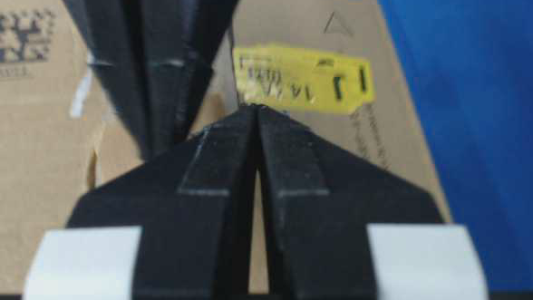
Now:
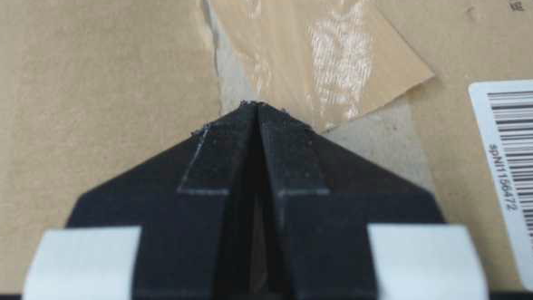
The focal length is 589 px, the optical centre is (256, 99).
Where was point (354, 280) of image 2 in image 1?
on the gripper
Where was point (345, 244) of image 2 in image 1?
on the gripper
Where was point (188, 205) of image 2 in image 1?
on the gripper
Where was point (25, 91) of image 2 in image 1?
out of view
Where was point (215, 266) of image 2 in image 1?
on the gripper
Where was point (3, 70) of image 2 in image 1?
out of view
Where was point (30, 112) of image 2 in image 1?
out of view
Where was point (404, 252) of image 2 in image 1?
on the gripper
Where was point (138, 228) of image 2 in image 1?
on the gripper
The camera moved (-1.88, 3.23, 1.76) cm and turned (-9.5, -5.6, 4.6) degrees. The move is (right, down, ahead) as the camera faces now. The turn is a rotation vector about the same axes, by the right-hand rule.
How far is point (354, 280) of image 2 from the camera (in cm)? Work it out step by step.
Same point in image 1: it moves with the camera, so can't triangulate
Estimated depth ≈ 7.8 cm
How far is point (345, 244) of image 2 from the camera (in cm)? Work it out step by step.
Same point in image 1: it moves with the camera, so can't triangulate
Estimated depth ≈ 8.2 cm
